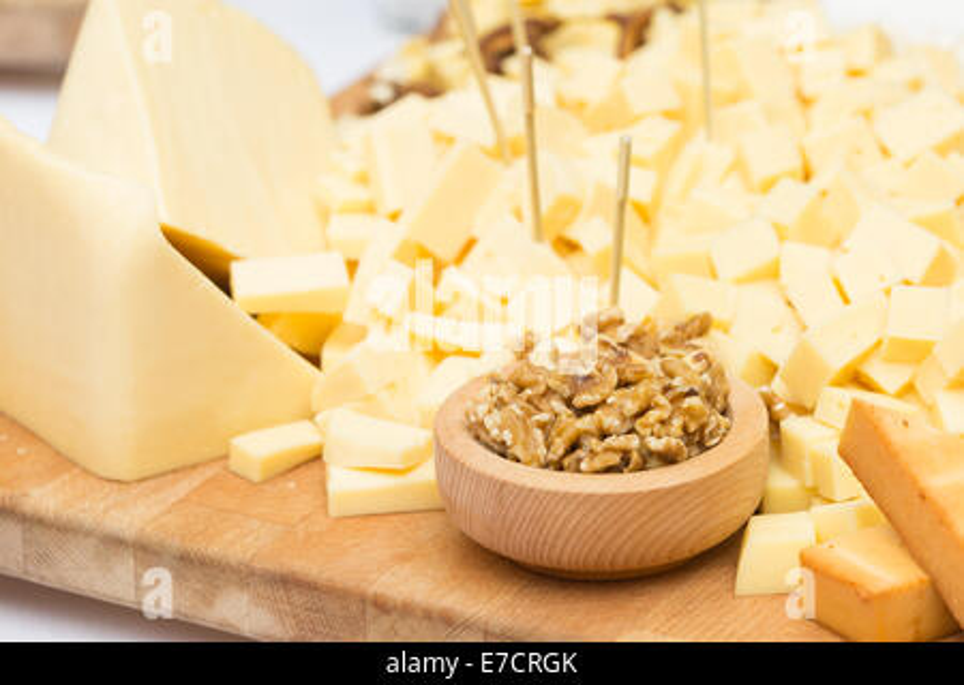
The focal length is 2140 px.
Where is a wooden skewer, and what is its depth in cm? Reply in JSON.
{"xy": [532, 144], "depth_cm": 79.4}
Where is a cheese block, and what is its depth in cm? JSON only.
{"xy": [875, 589], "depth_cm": 63.1}
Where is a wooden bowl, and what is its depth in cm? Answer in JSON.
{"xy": [603, 499], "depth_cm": 65.0}
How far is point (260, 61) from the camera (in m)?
0.93
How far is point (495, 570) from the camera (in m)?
0.69
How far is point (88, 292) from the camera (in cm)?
74.6
